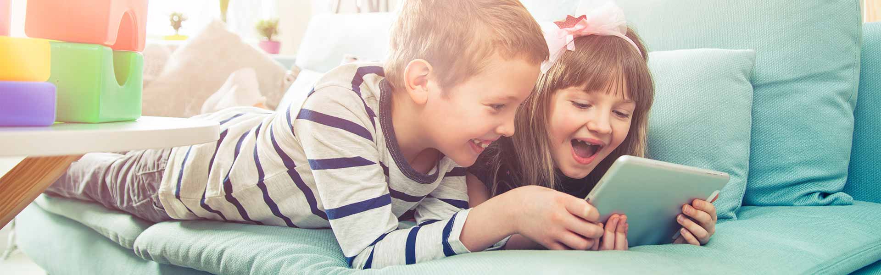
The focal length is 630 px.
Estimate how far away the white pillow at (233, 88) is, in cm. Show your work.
Endpoints: (201, 105), (266, 99)
Actual size ≈ 19.8 cm
Size in the image = √((266 - 201)² + (105 - 99)²) = 65 px
Depth = focal length × actual size / size in the image = 630 × 19.8 / 65 = 191.9 cm
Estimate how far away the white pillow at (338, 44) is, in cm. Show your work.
Endpoints: (299, 45), (389, 43)
Actual size ≈ 28.1 cm
Size in the image = √((389 - 299)² + (45 - 43)²) = 90 px
Depth = focal length × actual size / size in the image = 630 × 28.1 / 90 = 196.7 cm
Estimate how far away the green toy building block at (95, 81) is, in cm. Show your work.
Endpoints: (48, 80), (142, 80)
Actual size ≈ 10.3 cm
Size in the image = 142 - 48 = 94 px
Depth = focal length × actual size / size in the image = 630 × 10.3 / 94 = 69.0 cm
